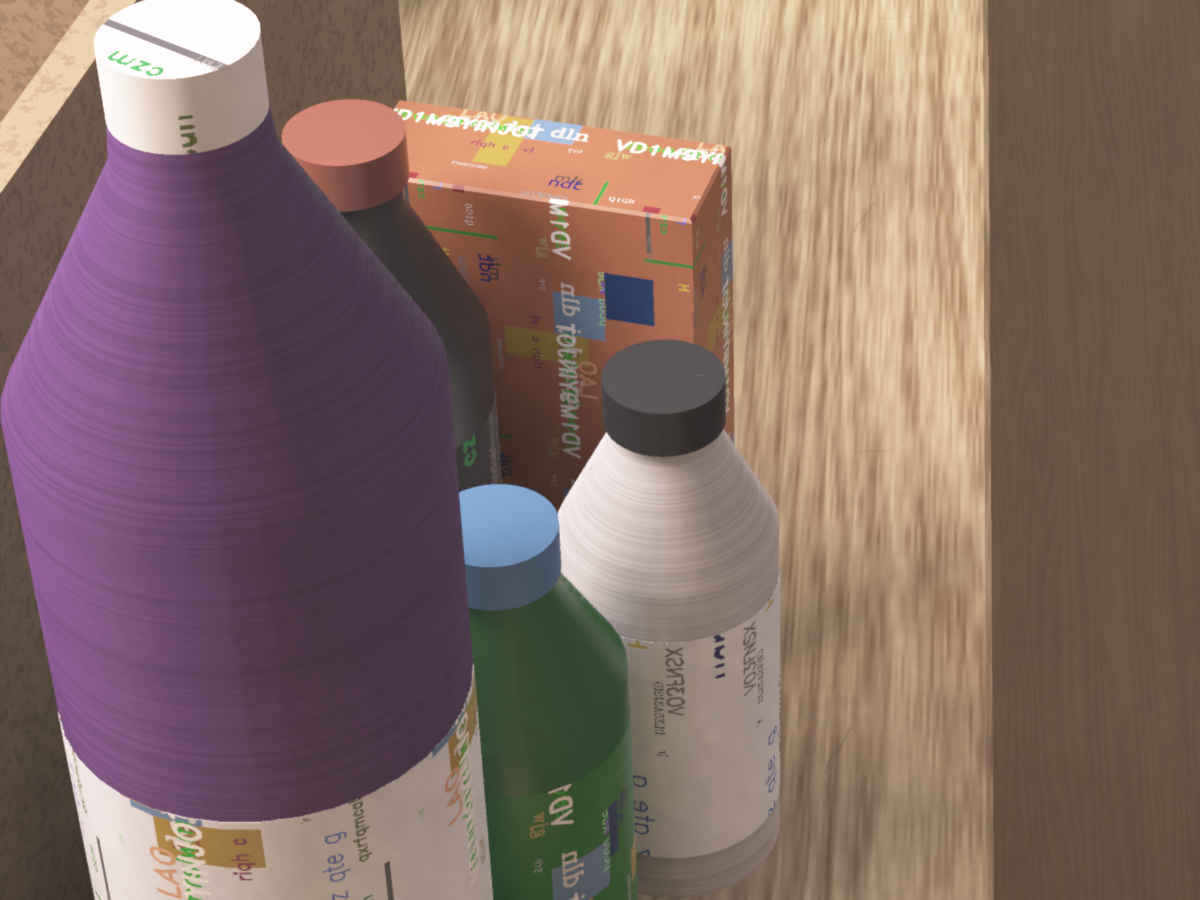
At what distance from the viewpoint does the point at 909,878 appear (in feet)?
2.665

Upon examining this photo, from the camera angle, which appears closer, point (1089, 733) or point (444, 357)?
point (444, 357)

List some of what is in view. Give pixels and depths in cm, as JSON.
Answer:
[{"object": "bottle", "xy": [243, 510], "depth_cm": 56.9}]

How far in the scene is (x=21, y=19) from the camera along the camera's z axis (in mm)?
991

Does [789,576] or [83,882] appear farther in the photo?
[789,576]

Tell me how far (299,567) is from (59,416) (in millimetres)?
53

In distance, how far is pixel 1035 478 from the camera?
6.913 ft

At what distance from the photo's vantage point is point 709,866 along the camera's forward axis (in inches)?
31.67

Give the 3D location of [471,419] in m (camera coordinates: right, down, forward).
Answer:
(-0.032, -0.008, 0.772)

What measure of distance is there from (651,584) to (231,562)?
18.9cm

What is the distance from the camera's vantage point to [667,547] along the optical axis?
74.3cm

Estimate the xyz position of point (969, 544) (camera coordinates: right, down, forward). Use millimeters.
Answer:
(111, 28, 919)

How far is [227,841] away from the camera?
62.0 centimetres

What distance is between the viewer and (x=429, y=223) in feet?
2.603

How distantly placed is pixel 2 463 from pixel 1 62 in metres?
0.334

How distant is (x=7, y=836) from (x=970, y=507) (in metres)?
0.333

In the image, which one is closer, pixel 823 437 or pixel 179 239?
pixel 179 239

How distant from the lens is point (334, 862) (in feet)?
2.059
